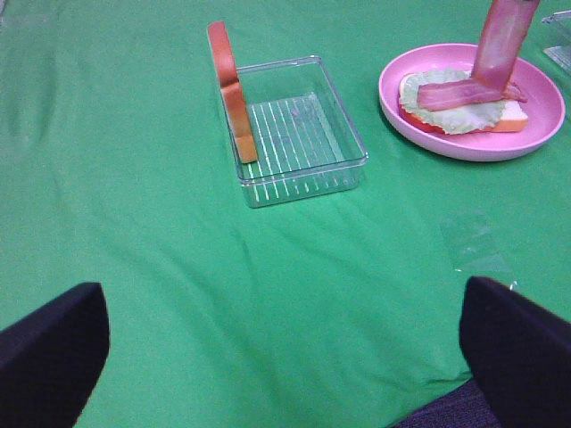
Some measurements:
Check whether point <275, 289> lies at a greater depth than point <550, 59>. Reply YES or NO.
NO
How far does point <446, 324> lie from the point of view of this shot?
About 37.3 cm
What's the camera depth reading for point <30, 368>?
About 8.8 cm
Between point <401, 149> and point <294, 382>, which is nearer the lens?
Point <294, 382>
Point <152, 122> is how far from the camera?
About 55.6 cm
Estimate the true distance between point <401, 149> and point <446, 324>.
About 21.2 cm
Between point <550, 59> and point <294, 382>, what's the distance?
About 56.4 cm
